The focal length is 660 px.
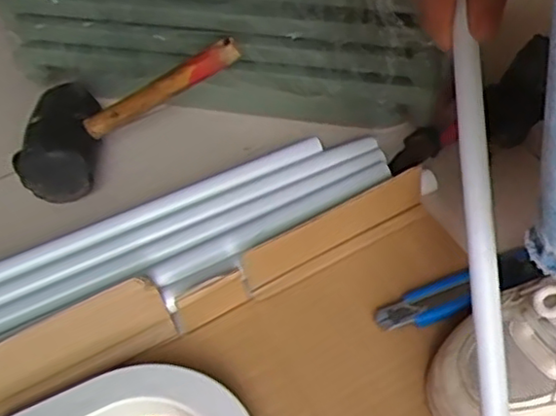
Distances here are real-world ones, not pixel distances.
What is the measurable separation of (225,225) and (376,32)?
0.210m

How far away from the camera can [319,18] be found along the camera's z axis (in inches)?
21.68

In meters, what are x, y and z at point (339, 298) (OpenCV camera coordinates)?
(0.051, 0.075, 0.541)

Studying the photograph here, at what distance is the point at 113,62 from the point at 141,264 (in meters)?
0.228

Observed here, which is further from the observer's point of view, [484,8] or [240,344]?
[240,344]

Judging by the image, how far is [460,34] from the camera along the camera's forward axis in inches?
15.73

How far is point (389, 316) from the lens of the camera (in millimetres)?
504

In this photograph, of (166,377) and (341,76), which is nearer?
(166,377)

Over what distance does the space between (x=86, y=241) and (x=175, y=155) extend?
0.146 m

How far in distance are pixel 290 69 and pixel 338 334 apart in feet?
0.811

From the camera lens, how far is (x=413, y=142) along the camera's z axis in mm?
633

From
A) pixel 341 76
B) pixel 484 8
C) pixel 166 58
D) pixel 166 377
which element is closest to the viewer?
pixel 484 8

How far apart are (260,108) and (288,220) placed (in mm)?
162

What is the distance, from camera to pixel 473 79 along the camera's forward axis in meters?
0.398

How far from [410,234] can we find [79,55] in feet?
1.235

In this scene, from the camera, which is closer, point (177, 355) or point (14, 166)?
point (177, 355)

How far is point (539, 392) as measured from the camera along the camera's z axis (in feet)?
1.350

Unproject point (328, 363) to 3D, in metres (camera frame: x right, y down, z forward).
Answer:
(0.039, 0.119, 0.501)

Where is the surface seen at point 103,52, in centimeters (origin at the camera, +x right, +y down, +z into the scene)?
(-17.4, -15.5, 66.5)

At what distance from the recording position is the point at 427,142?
0.631 meters

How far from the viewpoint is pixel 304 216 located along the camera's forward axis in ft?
1.879

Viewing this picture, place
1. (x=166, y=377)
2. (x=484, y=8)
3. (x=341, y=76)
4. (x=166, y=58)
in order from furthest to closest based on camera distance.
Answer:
(x=166, y=58)
(x=341, y=76)
(x=166, y=377)
(x=484, y=8)

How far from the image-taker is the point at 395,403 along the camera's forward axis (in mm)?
472
